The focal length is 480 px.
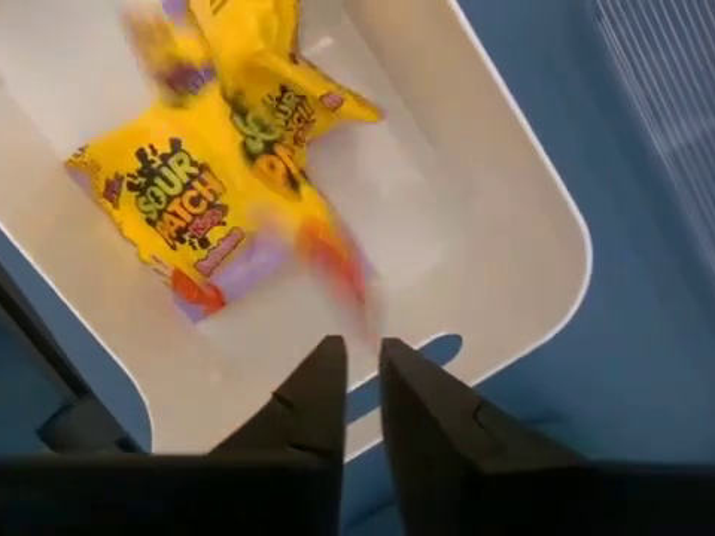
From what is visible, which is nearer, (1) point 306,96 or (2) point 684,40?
(1) point 306,96

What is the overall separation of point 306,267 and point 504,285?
3.06 inches

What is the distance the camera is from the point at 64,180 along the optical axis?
0.171 meters

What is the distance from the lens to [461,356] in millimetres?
144

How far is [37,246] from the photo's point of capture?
0.469 ft

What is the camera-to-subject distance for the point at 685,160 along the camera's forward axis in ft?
0.669

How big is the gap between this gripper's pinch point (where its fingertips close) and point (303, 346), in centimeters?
9.3

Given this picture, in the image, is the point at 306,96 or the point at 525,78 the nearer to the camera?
the point at 306,96

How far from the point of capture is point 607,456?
0.239 metres

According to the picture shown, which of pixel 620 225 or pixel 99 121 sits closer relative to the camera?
pixel 99 121

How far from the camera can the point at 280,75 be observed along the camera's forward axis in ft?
0.493

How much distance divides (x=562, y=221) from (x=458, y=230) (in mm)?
78

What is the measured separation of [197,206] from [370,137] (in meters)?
0.070

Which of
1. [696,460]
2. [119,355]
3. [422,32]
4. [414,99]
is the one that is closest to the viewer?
[422,32]

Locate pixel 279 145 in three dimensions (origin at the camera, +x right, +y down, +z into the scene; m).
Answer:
(-0.028, -0.043, 0.170)

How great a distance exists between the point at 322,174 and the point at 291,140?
0.071 ft

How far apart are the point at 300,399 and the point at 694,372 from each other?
0.228 m

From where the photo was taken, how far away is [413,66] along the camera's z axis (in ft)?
0.498

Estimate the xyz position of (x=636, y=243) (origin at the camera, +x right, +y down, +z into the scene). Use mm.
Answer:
(118, -10, 213)

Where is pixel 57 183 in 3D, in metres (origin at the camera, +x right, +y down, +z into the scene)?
(-0.109, -0.031, 0.167)

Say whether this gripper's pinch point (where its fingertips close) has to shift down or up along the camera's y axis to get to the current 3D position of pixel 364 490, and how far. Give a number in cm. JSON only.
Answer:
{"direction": "down", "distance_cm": 8.9}

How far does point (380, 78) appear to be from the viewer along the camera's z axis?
0.181m

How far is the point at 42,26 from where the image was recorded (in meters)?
0.170

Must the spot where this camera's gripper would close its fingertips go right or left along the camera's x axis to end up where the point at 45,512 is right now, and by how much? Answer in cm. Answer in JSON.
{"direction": "left", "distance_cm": 2.5}

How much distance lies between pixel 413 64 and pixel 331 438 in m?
0.124

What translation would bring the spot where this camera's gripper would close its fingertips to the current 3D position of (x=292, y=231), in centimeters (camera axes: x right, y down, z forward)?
(-2.7, -3.3, 7.3)

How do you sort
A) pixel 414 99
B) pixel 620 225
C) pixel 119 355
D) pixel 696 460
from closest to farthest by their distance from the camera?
pixel 119 355, pixel 414 99, pixel 620 225, pixel 696 460
